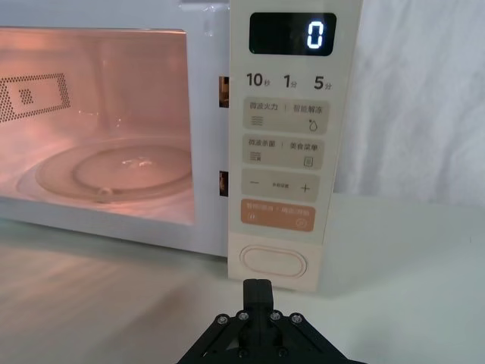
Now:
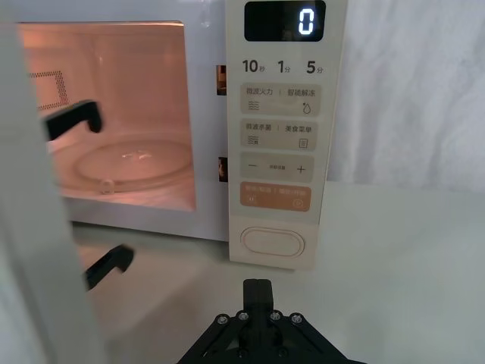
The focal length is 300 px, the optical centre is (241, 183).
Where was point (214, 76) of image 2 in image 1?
[217, 88]
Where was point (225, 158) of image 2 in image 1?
[226, 172]
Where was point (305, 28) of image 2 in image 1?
[313, 42]
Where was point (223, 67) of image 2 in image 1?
[226, 78]
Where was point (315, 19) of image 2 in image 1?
[325, 32]
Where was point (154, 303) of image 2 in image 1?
[148, 322]
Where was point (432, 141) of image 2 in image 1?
[441, 154]
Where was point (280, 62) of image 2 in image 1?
[286, 76]
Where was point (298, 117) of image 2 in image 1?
[304, 134]
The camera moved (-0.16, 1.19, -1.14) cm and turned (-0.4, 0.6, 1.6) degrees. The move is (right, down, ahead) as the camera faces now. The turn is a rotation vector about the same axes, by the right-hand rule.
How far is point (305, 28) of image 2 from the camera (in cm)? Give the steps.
Match in image 1: (313, 42)
Lens distortion: small
Corrected for the turn = (313, 42) rotated by (0.4, -0.6, -1.6) degrees = (306, 38)
Parallax in y = 38 - 28 = 10 px
Pixels from centre = 38 - 183 = -145 px
Depth = (focal length · move down - pixels from centre · move ahead) / parallax = (300 · 1.19 - (-145) · (-1.14)) / 10 = (357 - 165.3) / 10 = 191.7 / 10 = 19.2 cm
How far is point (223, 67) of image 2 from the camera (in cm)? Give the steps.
Match in image 1: (226, 78)
Lens distortion: small
Corrected for the turn = (226, 78) rotated by (0.4, -0.6, -1.6) degrees = (220, 76)
Parallax in y = 76 - 67 = 9 px, too small to triangulate
Depth by eye ≈ 21.8 cm
